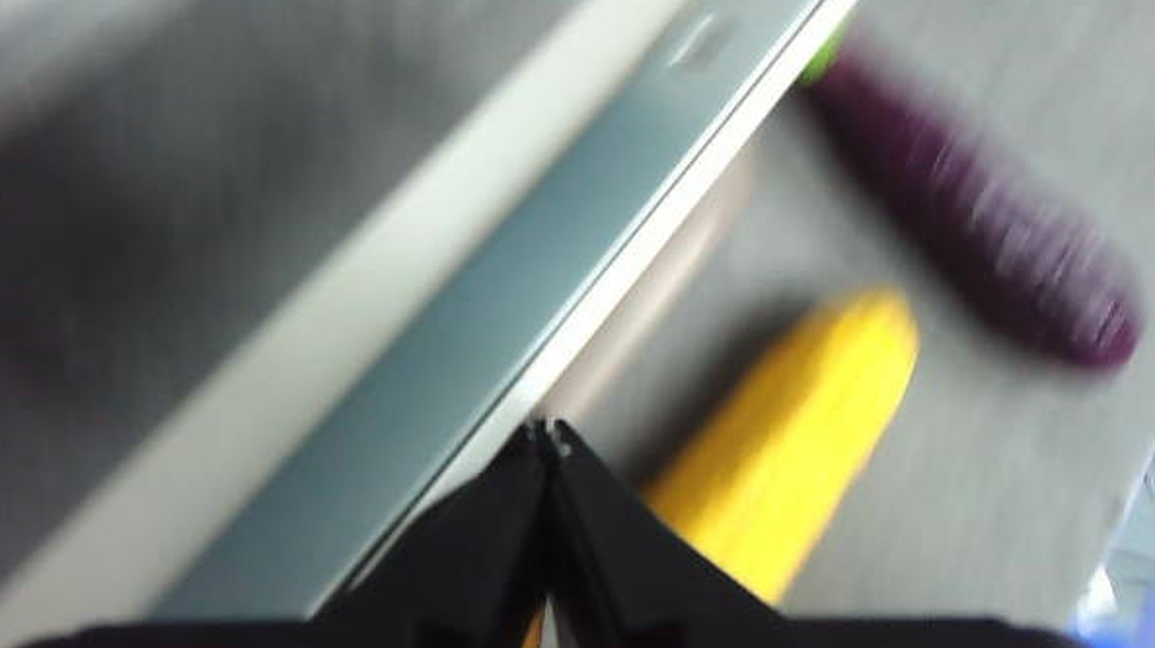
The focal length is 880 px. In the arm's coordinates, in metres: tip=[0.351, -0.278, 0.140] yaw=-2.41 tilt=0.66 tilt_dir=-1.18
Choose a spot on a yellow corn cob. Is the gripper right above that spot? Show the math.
Yellow corn cob: at (754, 489)
Going straight down, the gripper lands at: (429, 496)
Offset right in the image ≈ 0.084 m
Offset up in the image ≈ 0.001 m
Image right, in the arm's axes = (cos(yaw), sin(yaw)) = (cos(-2.41), sin(-2.41)) = (-0.744, -0.668)
Image up, in the arm's axes = (-sin(yaw), cos(yaw)) = (0.668, -0.744)
Move = offset right × image right + offset up × image up = 0.084 × (-0.744, -0.668) + 0.001 × (0.668, -0.744) = (-0.062, -0.057) m
Goal = tip + move = (0.351, -0.278) + (-0.062, -0.057) = (0.289, -0.335) m
Distance to move = √((-0.062)² + (-0.057)²) = 0.084 m
Lined up (within 0.02 m)? 0.084 ≥ 0.02, so no
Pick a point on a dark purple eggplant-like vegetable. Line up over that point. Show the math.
Dark purple eggplant-like vegetable: at (1048, 281)
Going straight down, the gripper lands at: (429, 496)
Offset right in the image ≈ 0.196 m
Offset up in the image ≈ 0.067 m
Image right, in the arm's axes = (cos(yaw), sin(yaw)) = (cos(-2.41), sin(-2.41)) = (-0.744, -0.668)
Image up, in the arm's axes = (-sin(yaw), cos(yaw)) = (0.668, -0.744)
Move = offset right × image right + offset up × image up = 0.196 × (-0.744, -0.668) + 0.067 × (0.668, -0.744) = (-0.101, -0.181) m
Goal = tip + move = (0.351, -0.278) + (-0.101, -0.181) = (0.250, -0.459) m
Distance to move = √((-0.101)² + (-0.181)²) = 0.207 m
Lined up already (within 0.02 m)? 0.207 ≥ 0.02, so no
